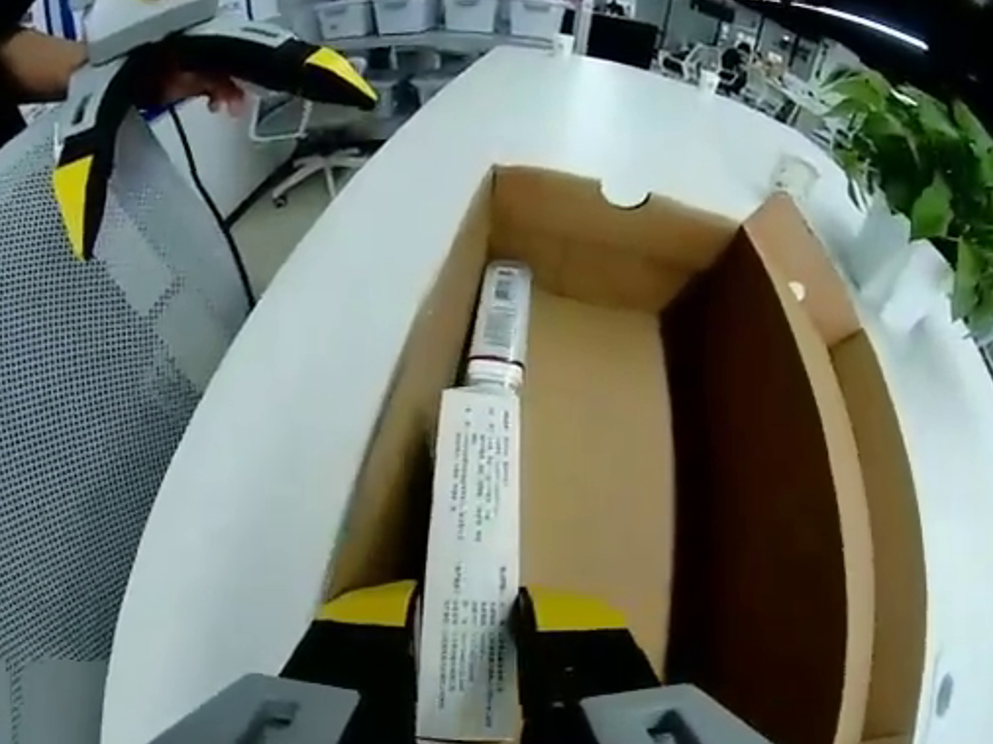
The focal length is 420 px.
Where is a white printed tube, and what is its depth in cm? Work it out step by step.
Location: (501, 328)
Edges: (475, 321), (527, 328)
Size in the image = √((527 - 475)² + (328 - 321)²) = 52 px
Actual size ≈ 2.7 cm
Depth = focal length · actual size / size in the image = 420 · 2.7 / 52 = 21.8 cm
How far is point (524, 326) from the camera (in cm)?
21.4
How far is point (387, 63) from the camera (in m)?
2.17
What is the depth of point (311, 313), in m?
0.25
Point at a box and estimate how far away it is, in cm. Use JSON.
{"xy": [707, 399], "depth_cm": 20.1}
